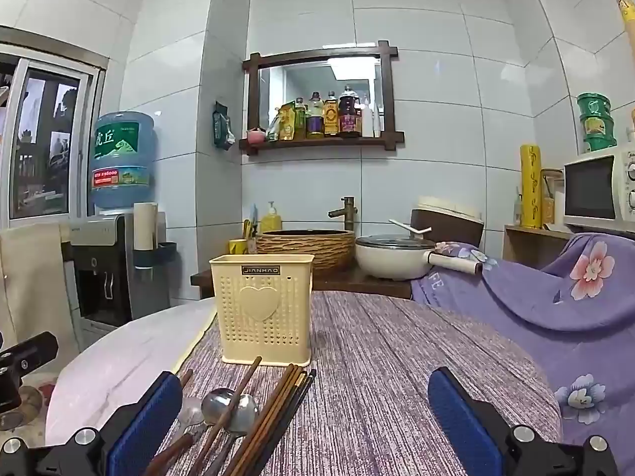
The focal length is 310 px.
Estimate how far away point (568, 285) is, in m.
0.597
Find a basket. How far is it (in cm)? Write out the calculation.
Location: (260, 291)
Edge pixels: (217, 310), (310, 310)
Span in pixels = 310 - 217 = 93 px
Actual span: about 13.3 cm
Distance from the camera = focal length * actual span / span in pixels = 310 * 13.3 / 93 = 44.3 cm
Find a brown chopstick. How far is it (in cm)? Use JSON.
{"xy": [246, 460], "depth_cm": 24.2}
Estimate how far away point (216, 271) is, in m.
0.412
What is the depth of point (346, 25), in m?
1.143
